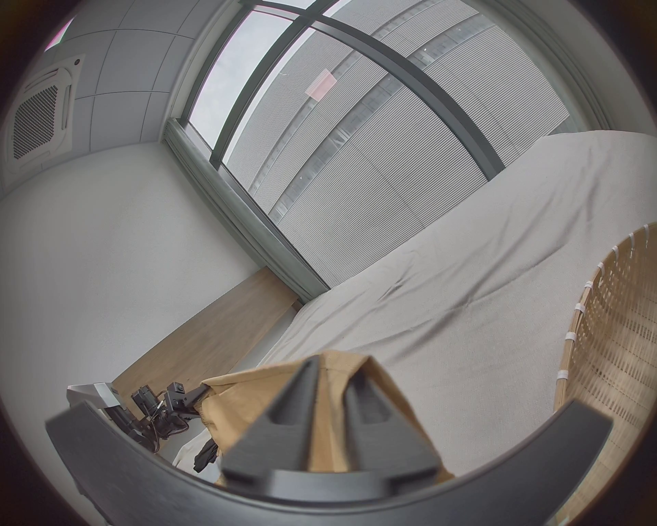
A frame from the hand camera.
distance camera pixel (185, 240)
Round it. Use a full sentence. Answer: The camera is separated from pixel (185, 240) by 1.1 m.
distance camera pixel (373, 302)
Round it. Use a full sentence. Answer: The camera is separated from pixel (373, 302) by 0.6 m.
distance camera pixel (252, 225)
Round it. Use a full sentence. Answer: The camera is separated from pixel (252, 225) by 1.3 m.
